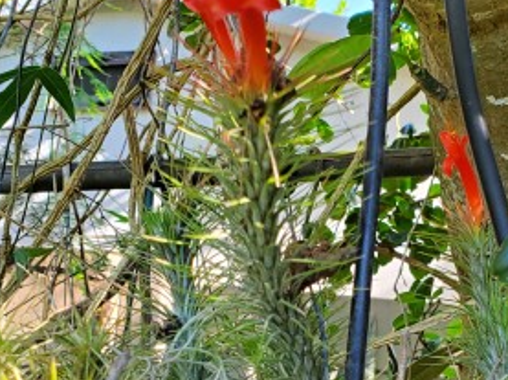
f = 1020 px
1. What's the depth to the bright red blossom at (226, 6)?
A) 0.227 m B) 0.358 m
B) 0.358 m
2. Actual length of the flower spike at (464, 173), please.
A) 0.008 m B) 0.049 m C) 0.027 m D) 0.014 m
B) 0.049 m
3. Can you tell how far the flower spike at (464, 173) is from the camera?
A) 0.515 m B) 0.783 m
A) 0.515 m
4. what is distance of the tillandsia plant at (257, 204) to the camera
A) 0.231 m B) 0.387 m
B) 0.387 m
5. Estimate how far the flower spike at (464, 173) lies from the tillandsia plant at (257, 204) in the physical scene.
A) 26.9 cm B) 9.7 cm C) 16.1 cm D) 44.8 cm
C) 16.1 cm
